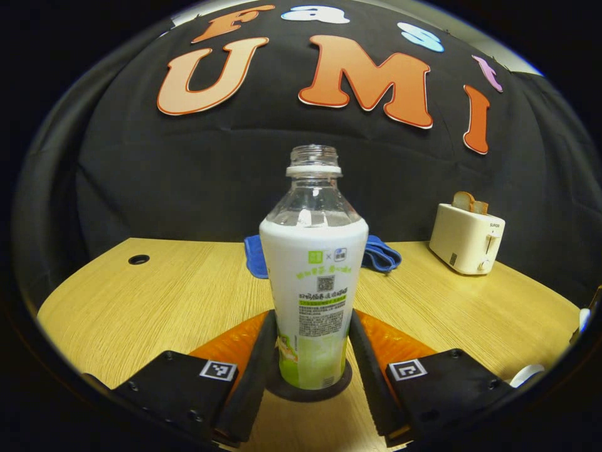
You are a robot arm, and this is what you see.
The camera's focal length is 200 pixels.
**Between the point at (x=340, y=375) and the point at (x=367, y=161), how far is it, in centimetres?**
43.8 centimetres

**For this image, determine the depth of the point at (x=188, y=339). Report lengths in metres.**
0.160 metres

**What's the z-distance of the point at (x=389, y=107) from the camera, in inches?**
13.9 inches

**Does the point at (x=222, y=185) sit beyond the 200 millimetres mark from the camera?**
yep

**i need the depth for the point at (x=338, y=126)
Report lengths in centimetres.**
37.3 centimetres

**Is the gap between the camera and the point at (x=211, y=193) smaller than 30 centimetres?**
nope

